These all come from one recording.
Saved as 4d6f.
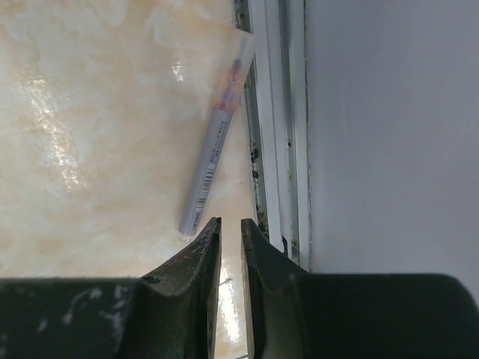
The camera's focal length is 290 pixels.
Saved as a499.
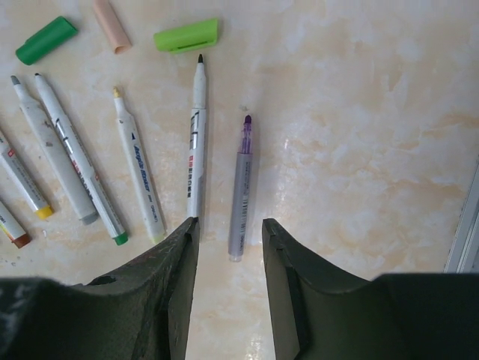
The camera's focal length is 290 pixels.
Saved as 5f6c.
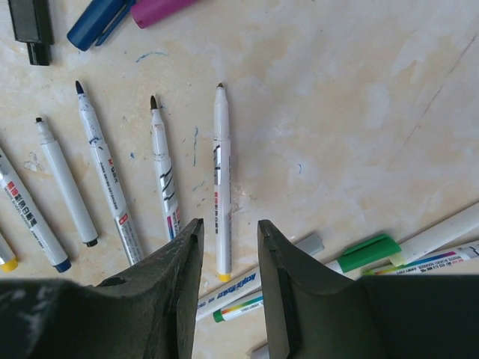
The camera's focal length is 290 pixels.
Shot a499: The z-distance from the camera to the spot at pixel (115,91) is 19.6 cm.
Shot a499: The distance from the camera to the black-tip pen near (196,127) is 19.7 cm.
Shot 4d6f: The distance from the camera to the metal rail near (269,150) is 18.5 cm.
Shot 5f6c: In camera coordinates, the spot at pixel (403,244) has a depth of 20.3 cm.
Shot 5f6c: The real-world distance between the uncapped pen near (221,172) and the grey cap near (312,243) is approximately 8.0 cm.
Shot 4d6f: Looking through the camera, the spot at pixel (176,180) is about 16.9 cm away.
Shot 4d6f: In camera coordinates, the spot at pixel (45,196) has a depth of 15.2 cm.
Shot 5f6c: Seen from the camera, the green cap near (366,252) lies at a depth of 20.1 cm.
